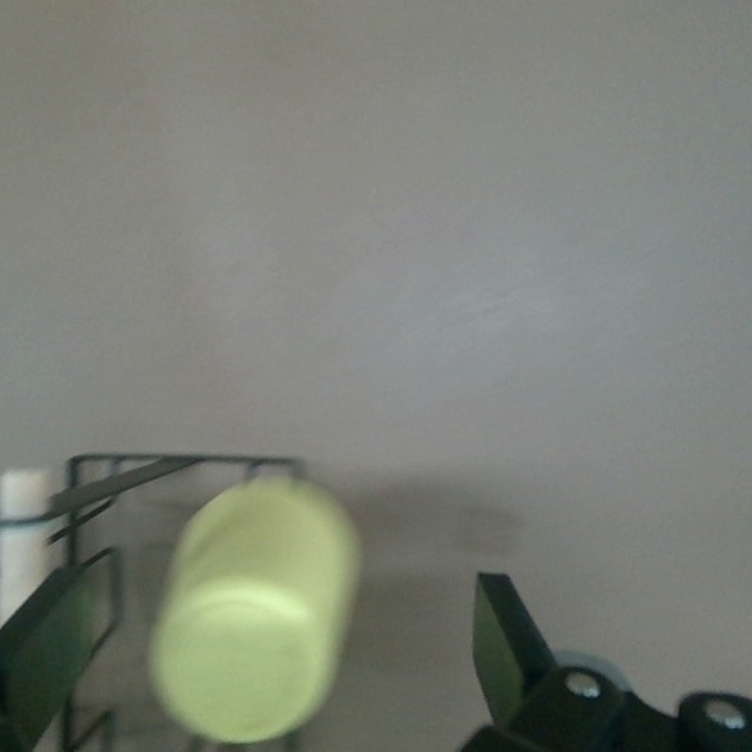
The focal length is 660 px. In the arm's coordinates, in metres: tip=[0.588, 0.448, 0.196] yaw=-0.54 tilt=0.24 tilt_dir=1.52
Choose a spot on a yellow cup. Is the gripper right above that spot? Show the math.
Yellow cup: pixel (251, 608)
Going straight down, the gripper lands at: (326, 528)
Error right in the image ~ -0.015 m
Error up in the image ~ -0.012 m
Image right, in the arm's axes = (cos(yaw), sin(yaw)) = (cos(-0.54), sin(-0.54)) = (0.858, -0.514)
Image up, in the arm's axes = (-sin(yaw), cos(yaw)) = (0.514, 0.858)
Move = error right * image right + error up * image up = -0.015 * (0.858, -0.514) + (-0.012) * (0.514, 0.858) = (-0.019, -0.003) m
New position = tip + move = (0.588, 0.448) + (-0.019, -0.003) = (0.569, 0.445) m
Length of the move = sqrt((-0.019)**2 + (-0.003)**2) = 0.019 m
Lined up (within 0.02 m)? 0.019 < 0.02, so yes
